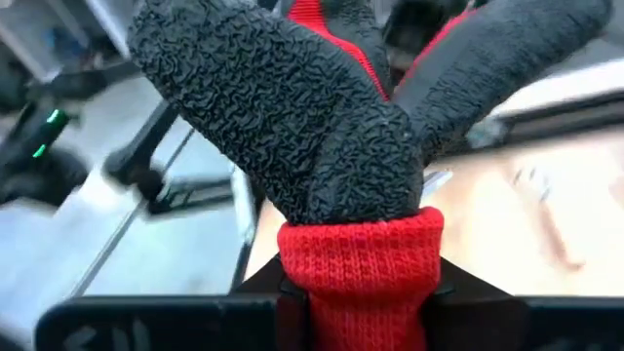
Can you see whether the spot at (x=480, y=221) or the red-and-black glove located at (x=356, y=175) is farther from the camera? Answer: the spot at (x=480, y=221)
